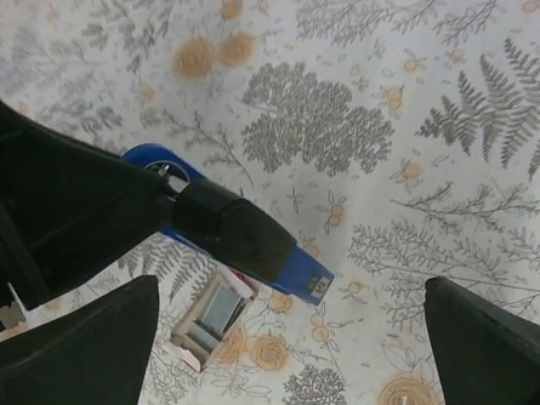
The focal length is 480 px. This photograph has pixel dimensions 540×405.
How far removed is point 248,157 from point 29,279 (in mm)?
235

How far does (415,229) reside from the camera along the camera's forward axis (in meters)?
0.33

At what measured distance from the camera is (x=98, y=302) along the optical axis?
0.12m

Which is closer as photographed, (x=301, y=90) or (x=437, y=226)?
(x=437, y=226)

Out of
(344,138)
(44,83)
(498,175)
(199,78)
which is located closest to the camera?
(498,175)

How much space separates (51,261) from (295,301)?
0.20m

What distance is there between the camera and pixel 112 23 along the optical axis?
0.46m

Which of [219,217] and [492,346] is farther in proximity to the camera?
[219,217]

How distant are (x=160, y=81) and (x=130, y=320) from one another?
34.1cm

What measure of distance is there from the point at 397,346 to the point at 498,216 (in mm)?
112

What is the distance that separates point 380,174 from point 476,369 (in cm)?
25.2

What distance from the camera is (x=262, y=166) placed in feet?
1.25

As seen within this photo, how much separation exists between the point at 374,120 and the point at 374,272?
0.11m

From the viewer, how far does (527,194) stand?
30.8cm

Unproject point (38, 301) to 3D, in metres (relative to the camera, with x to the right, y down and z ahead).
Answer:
(-0.086, 0.037, 0.177)

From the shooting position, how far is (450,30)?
0.35 m

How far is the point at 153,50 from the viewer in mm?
440

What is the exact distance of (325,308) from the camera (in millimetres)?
344

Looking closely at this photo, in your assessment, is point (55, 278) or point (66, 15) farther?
point (66, 15)

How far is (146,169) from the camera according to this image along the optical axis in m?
0.21

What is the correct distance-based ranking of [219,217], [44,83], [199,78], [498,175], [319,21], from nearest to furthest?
[219,217] → [498,175] → [319,21] → [199,78] → [44,83]

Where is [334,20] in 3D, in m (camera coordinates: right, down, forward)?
(0.051, -0.144, 0.380)

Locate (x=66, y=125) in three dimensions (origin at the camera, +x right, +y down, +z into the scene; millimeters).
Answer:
(-193, -73, 464)
